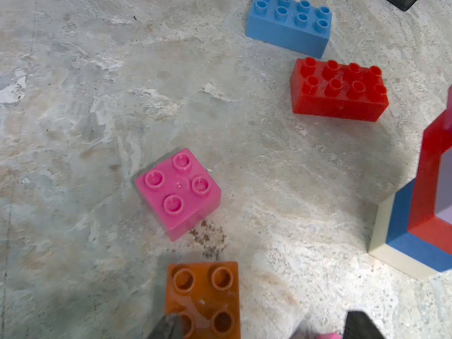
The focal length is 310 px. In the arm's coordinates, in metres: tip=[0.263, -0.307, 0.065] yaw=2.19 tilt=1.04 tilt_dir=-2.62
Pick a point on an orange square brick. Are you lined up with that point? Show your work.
Orange square brick: pixel (202, 290)
Spot straight below the gripper: (242, 336)
Error right in the picture ≈ -0.020 m
Error up in the picture ≈ 0.015 m
Picture right, in the arm's axes = (cos(yaw), sin(yaw)) = (cos(2.19), sin(2.19)) = (-0.580, 0.814)
Picture up, in the arm's axes = (-sin(yaw), cos(yaw)) = (-0.814, -0.580)
Move = error right × picture right + error up × picture up = -0.020 × (-0.580, 0.814) + 0.015 × (-0.814, -0.580) = (-0.001, -0.025) m
Goal = tip + move = (0.263, -0.307) + (-0.001, -0.025) = (0.262, -0.332) m
Length of the move = √((-0.001)² + (-0.025)²) = 0.025 m
Lined up (within 0.02 m)? 0.025 ≥ 0.02, so no
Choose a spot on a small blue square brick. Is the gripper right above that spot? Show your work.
Small blue square brick: pixel (284, 22)
Spot straight below the gripper: (242, 336)
Error right in the picture ≈ 0.023 m
Error up in the picture ≈ 0.191 m
Picture right, in the arm's axes = (cos(yaw), sin(yaw)) = (cos(2.19), sin(2.19)) = (-0.580, 0.814)
Picture up, in the arm's axes = (-sin(yaw), cos(yaw)) = (-0.814, -0.580)
Move = error right × picture right + error up × picture up = 0.023 × (-0.580, 0.814) + 0.191 × (-0.814, -0.580) = (-0.169, -0.092) m
Goal = tip + move = (0.263, -0.307) + (-0.169, -0.092) = (0.094, -0.399) m
Length of the move = √((-0.169)² + (-0.092)²) = 0.192 m
Lined up (within 0.02 m)? 0.192 ≥ 0.02, so no
